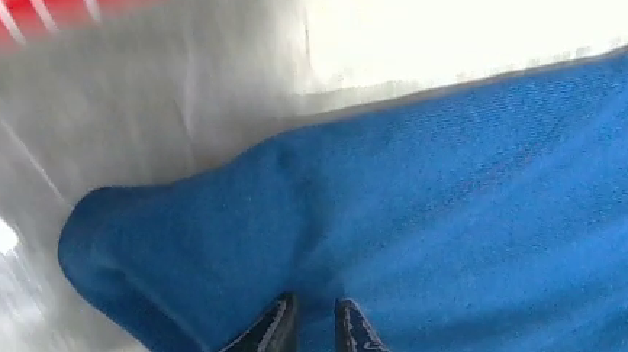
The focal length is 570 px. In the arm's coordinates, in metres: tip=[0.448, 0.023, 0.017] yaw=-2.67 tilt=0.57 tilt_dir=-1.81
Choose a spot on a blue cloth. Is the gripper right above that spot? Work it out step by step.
Blue cloth: pixel (567, 239)
Going straight down, the gripper lands at: (313, 310)
Offset right in the image ≈ 0.080 m
Offset up in the image ≈ 0.009 m
Image right, in the arm's axes = (cos(yaw), sin(yaw)) = (cos(-2.67), sin(-2.67)) = (-0.891, -0.454)
Image up, in the arm's axes = (-sin(yaw), cos(yaw)) = (0.454, -0.891)
Move = offset right * image right + offset up * image up = 0.080 * (-0.891, -0.454) + 0.009 * (0.454, -0.891) = (-0.067, -0.044) m
Target = tip + move = (0.448, 0.023) + (-0.067, -0.044) = (0.381, -0.021) m
Length of the move = sqrt((-0.067)^2 + (-0.044)^2) = 0.080 m
Lined up (within 0.02 m)? 0.080 >= 0.02, so no
